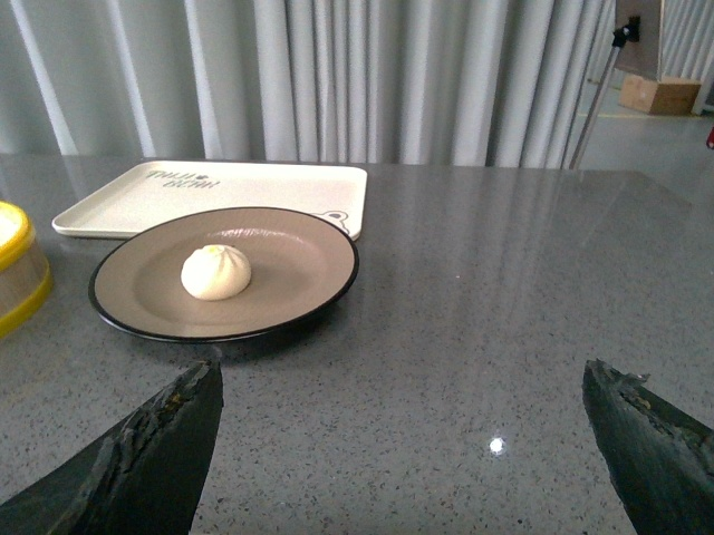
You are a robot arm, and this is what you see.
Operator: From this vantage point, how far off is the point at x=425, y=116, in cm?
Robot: 75.4 centimetres
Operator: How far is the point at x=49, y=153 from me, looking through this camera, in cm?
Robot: 76.8 centimetres
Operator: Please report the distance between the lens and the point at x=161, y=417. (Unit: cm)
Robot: 7.6 centimetres
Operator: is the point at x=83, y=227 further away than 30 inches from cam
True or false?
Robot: false
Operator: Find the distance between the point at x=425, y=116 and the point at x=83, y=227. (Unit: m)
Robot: 0.542 metres
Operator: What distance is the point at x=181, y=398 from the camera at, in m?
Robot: 0.082 metres
